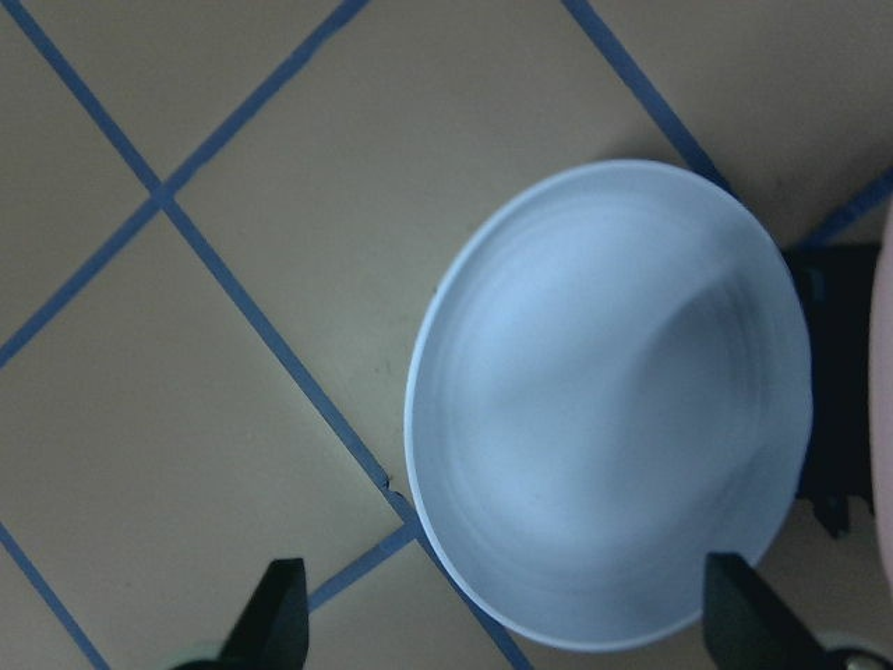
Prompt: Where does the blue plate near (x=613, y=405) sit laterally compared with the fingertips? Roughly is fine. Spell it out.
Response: Sixty-six millimetres right

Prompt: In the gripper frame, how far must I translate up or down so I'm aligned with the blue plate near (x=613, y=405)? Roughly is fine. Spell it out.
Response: Six millimetres up

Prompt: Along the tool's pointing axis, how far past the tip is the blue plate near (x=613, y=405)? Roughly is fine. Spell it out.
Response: One hundred fifty-nine millimetres

